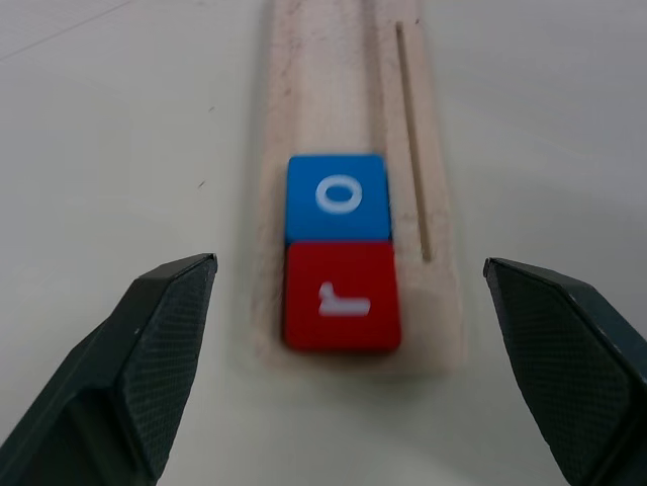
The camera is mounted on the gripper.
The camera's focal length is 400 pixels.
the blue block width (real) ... 3.3cm
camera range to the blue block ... 13.5cm
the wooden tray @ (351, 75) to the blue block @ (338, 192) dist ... 7.4cm
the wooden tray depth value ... 17.9cm
